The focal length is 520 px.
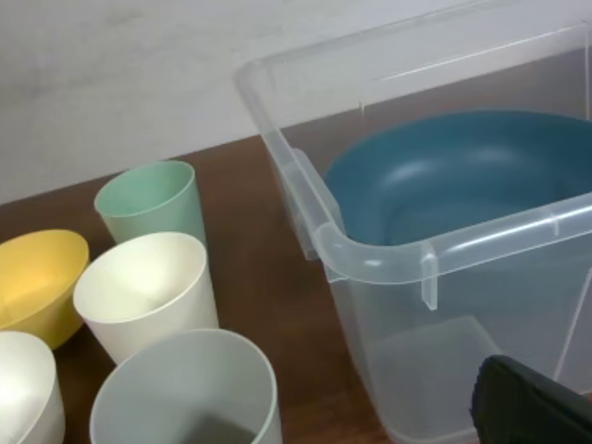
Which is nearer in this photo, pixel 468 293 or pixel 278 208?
pixel 468 293

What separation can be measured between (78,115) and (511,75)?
0.438 metres

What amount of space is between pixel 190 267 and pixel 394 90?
0.233m

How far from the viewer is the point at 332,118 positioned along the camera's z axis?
0.428 m

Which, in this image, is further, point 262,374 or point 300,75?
point 300,75

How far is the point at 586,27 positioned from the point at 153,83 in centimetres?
41.0

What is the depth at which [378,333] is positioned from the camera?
20.0cm

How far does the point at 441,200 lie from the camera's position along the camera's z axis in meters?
0.420

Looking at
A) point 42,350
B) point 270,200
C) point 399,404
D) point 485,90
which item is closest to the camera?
point 399,404

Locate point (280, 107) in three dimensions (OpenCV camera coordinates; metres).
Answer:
(-0.013, -0.091, 0.410)

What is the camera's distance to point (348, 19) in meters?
0.578

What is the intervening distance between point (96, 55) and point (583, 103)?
0.473m

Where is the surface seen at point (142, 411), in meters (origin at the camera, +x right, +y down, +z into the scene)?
(-0.069, 0.085, 0.229)

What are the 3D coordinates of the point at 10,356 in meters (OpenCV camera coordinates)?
(-0.180, 0.086, 0.310)

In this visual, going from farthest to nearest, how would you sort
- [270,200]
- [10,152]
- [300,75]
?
1. [10,152]
2. [270,200]
3. [300,75]

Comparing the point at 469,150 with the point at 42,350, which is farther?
the point at 469,150

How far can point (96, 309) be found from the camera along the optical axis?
282mm

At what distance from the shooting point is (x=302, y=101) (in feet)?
1.356

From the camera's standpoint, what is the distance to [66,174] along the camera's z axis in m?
0.590

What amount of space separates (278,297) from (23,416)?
18.2 cm

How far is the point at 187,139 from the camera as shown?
0.604 metres

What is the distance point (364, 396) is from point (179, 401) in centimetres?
10.7

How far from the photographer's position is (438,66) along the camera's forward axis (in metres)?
0.428
